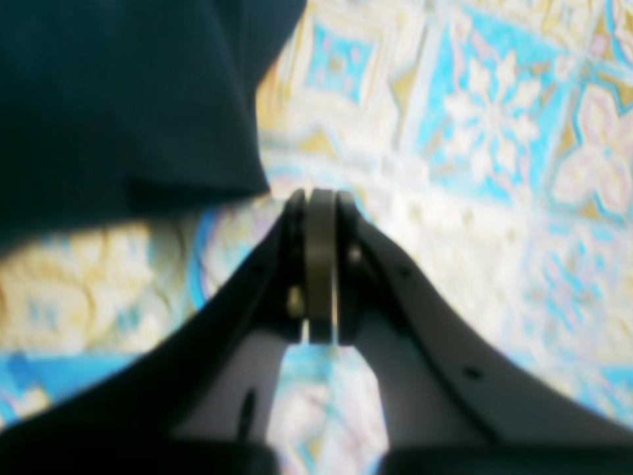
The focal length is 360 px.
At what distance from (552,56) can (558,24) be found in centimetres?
1.6

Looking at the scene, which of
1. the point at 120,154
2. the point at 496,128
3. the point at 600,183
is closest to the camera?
the point at 120,154

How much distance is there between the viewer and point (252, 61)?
0.480ft

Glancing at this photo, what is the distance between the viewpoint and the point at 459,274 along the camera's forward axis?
0.649 ft

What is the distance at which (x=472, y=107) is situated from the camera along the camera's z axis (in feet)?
0.595

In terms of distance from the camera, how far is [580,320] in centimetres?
23.5

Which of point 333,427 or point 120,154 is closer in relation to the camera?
point 120,154

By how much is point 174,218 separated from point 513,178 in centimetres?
17.6

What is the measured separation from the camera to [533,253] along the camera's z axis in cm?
21.2

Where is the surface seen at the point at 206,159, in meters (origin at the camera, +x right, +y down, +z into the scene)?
(-0.044, -0.032, 0.148)

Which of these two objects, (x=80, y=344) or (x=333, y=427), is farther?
(x=333, y=427)

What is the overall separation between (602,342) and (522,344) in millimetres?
75

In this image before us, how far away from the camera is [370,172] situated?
17.1 centimetres

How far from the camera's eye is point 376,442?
200 mm

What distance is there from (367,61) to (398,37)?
0.062 feet

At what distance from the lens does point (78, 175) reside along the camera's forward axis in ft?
0.443

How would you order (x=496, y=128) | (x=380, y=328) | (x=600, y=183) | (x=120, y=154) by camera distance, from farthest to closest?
1. (x=600, y=183)
2. (x=496, y=128)
3. (x=120, y=154)
4. (x=380, y=328)

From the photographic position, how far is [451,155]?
0.183 m

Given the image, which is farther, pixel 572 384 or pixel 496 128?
pixel 572 384

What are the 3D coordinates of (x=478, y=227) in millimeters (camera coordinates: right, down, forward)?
(89, -6, 196)

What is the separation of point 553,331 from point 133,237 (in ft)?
0.814

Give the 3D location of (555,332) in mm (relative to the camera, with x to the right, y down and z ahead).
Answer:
(155, 62, 229)

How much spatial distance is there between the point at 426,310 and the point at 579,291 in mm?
220
